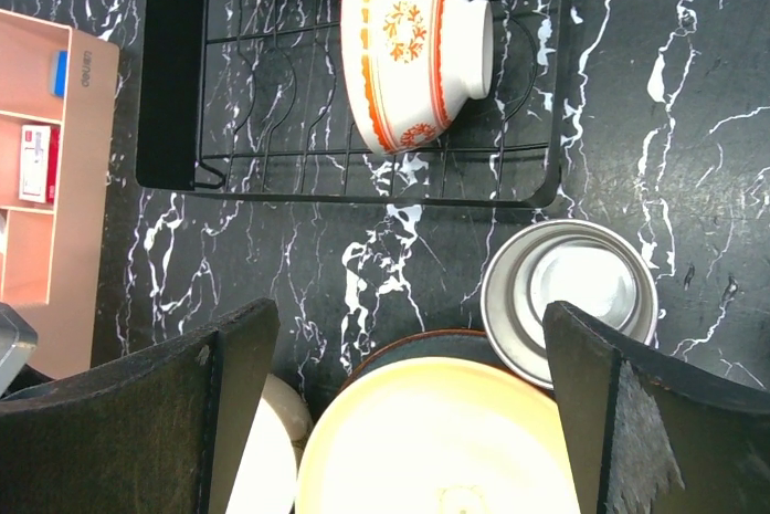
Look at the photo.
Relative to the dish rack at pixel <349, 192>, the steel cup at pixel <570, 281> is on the right in the image.
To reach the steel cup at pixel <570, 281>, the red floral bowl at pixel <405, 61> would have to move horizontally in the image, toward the right.
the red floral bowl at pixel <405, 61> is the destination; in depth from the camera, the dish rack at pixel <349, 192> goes closer
